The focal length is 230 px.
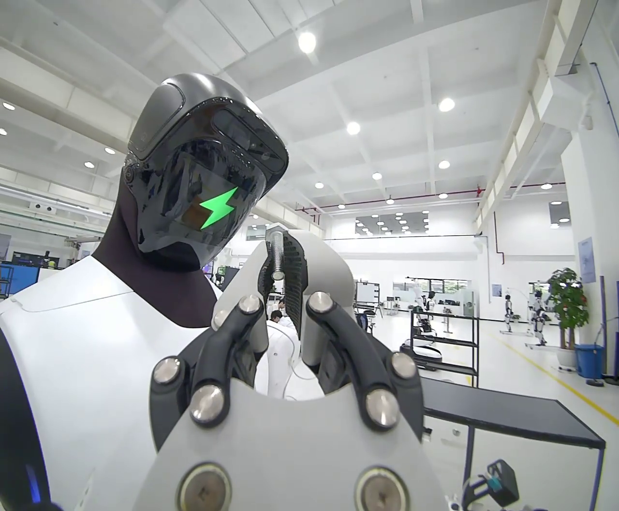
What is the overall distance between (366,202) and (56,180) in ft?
27.562

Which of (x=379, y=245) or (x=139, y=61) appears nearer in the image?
(x=139, y=61)

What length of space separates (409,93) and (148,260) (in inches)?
193.74

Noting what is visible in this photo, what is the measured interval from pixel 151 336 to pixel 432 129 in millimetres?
5412

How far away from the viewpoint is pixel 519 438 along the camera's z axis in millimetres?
617

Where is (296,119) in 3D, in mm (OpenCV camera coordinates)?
(-16, -2573, 4614)

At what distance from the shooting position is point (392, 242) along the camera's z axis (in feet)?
23.175

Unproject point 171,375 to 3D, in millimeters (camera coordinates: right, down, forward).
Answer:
(-36, 37, 67)

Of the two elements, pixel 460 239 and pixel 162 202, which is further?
pixel 460 239

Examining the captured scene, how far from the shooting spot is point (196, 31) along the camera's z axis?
125.64 inches

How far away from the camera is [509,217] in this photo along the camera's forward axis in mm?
5781

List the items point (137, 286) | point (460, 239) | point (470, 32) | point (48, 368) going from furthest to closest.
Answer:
point (460, 239) → point (470, 32) → point (137, 286) → point (48, 368)

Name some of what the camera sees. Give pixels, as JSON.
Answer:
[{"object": "threaded metal bolt", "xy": [276, 254]}]

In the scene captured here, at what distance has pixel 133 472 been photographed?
0.158 meters

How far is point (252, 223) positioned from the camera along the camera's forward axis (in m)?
7.220

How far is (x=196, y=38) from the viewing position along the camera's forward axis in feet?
10.789

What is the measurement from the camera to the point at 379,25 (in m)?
3.121

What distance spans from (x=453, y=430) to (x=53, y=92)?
19.571 feet
